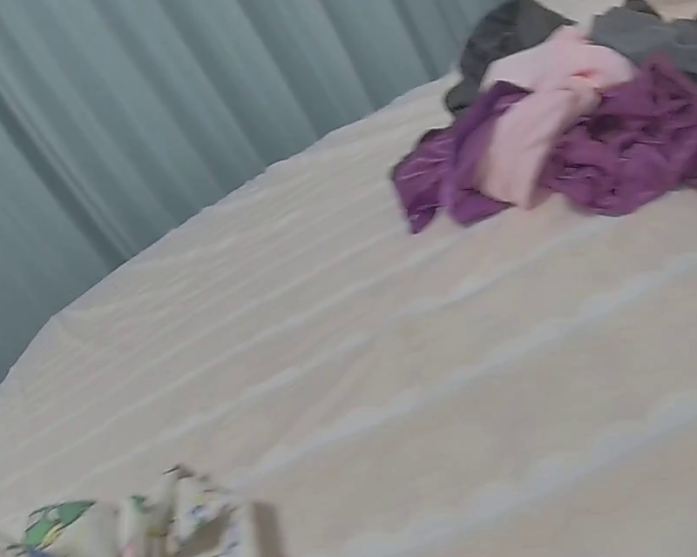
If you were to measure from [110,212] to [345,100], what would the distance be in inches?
35.80

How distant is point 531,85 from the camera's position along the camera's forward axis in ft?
1.20

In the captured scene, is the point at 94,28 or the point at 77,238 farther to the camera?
the point at 77,238

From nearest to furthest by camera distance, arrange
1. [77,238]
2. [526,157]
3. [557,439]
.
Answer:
[557,439]
[526,157]
[77,238]

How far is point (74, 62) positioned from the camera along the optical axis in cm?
134.3

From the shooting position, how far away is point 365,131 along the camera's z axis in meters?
0.94

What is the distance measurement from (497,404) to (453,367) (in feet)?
0.13

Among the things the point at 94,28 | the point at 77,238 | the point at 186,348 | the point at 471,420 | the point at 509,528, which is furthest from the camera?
the point at 77,238

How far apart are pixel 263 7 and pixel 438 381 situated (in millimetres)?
1463

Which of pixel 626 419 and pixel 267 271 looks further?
pixel 267 271

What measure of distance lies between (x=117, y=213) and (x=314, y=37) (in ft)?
2.96

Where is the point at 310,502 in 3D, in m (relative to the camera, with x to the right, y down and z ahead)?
(-0.020, 0.110, 0.205)

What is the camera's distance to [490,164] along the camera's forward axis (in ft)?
1.14

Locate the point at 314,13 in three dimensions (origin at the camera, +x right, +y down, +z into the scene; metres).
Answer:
(-0.112, -0.834, 1.356)

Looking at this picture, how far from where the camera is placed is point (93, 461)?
364 mm

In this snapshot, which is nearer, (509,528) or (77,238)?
(509,528)

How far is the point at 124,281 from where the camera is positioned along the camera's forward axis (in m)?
1.07

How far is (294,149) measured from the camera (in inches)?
60.11

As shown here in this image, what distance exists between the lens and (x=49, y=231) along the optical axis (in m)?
1.56

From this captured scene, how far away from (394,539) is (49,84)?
1761 millimetres

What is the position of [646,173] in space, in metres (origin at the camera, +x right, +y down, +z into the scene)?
(0.196, -0.078, 0.268)

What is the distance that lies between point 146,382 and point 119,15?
54.52 inches

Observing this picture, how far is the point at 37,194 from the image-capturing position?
149.8cm
